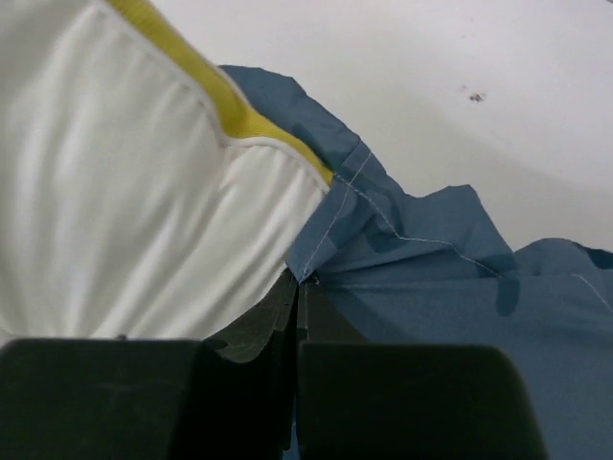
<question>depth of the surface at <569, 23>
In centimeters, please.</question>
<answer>Depth: 35.5 cm.</answer>
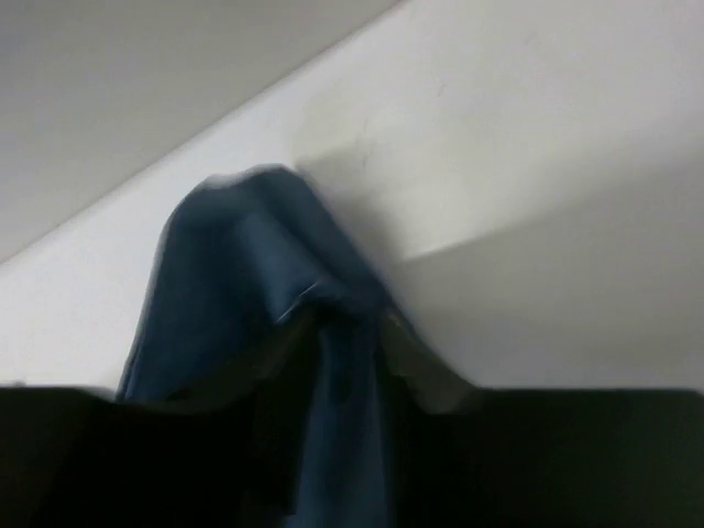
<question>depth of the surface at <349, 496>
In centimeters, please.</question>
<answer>Depth: 15.2 cm.</answer>
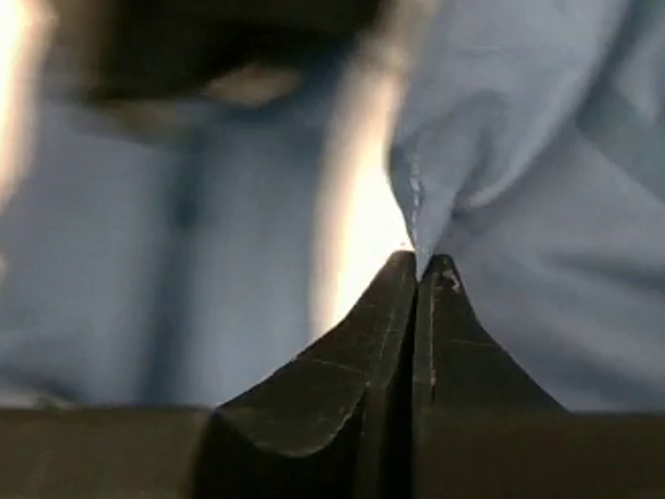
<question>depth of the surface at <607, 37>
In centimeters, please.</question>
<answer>Depth: 17.7 cm.</answer>
